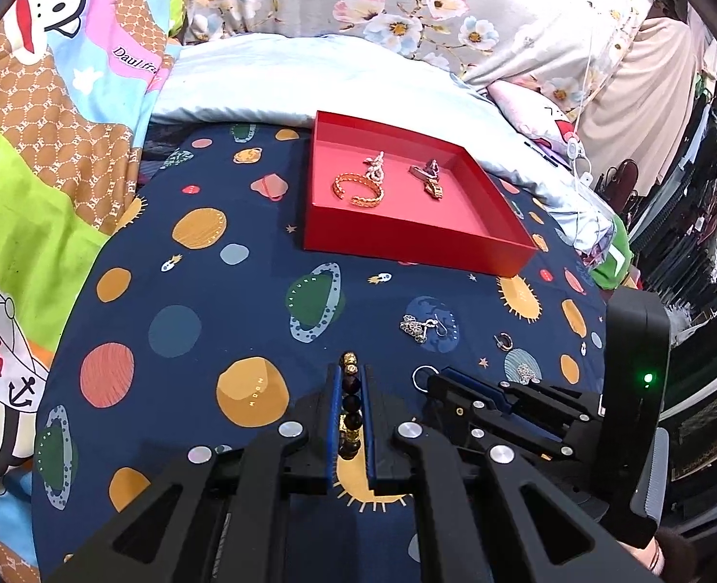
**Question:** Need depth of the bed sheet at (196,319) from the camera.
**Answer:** About 18.9 cm from the camera.

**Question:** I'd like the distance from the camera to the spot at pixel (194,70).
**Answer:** Close to 41.8 cm.

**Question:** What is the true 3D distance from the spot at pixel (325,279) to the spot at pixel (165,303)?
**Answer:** About 13.0 cm, straight-line.

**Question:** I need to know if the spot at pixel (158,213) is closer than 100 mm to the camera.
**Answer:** No.

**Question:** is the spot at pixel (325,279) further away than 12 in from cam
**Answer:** No.

